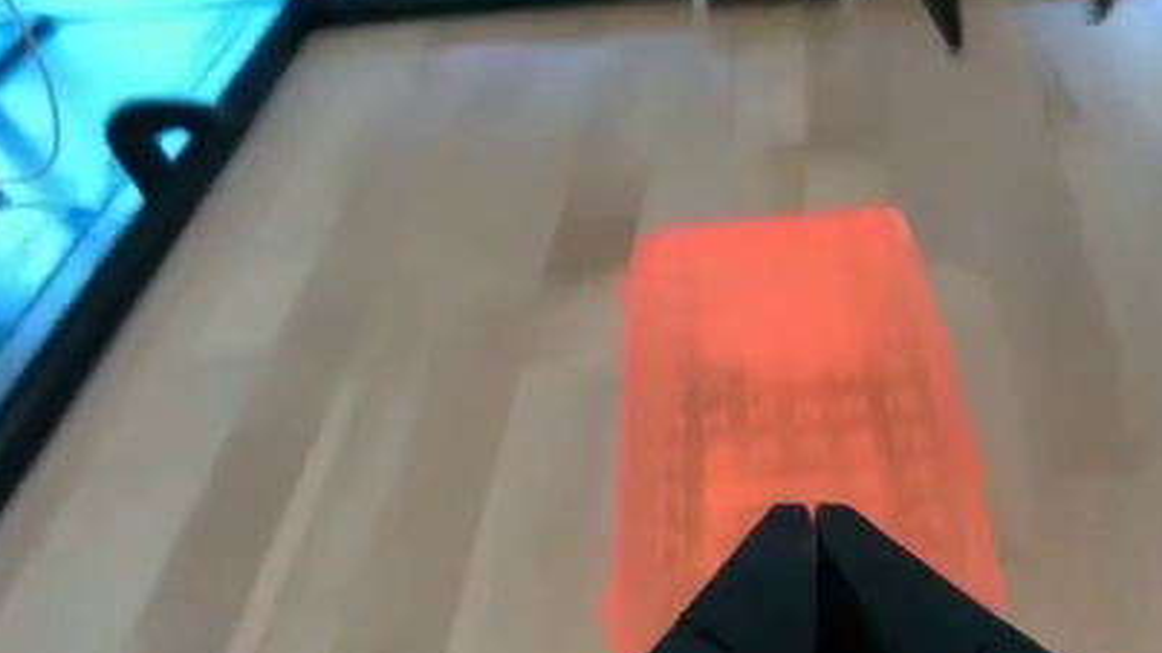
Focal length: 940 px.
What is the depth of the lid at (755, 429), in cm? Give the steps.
True size ~ 15.4 cm
Endpoints: (617, 451), (963, 397)
Size in pixels = sqrt((963 - 617)**2 + (451 - 397)**2) = 350 px
Distance from the camera = focal length * true size / size in pixels = 940 * 15.4 / 350 = 41.4 cm
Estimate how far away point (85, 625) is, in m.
0.394
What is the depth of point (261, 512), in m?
0.424
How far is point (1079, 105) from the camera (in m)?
0.554
